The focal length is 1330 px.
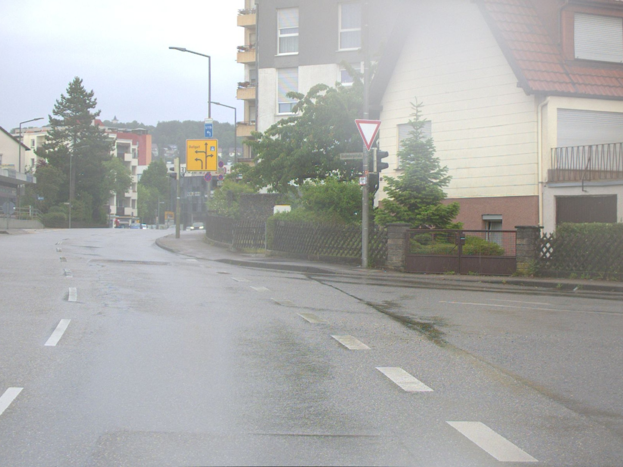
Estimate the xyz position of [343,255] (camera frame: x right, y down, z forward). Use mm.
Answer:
(799, 554, 33339)

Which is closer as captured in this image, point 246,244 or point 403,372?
point 403,372

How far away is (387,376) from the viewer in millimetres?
12077

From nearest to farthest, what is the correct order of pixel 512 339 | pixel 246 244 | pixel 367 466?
pixel 367 466, pixel 512 339, pixel 246 244

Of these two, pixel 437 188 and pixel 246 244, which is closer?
pixel 437 188

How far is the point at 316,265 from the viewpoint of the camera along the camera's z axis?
31406 mm

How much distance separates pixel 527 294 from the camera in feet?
77.6

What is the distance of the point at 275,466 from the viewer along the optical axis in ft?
25.8

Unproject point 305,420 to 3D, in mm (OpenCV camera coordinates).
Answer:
(-42, 1333, 9574)

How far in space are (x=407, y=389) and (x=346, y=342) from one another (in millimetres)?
3642

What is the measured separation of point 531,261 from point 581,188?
378cm

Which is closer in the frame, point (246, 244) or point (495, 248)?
point (495, 248)

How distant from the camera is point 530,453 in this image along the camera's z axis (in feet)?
27.6

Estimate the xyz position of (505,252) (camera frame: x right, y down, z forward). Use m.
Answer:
(4.62, 0.46, 31.85)

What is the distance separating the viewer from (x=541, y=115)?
3290cm

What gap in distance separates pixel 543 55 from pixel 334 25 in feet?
102

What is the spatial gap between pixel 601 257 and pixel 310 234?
28.3 feet

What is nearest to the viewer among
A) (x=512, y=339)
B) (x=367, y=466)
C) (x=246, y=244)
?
(x=367, y=466)

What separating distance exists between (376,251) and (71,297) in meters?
12.8

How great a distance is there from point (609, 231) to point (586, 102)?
5043 mm

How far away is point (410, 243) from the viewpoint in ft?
102

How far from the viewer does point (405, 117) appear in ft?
126

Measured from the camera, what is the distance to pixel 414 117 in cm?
3794
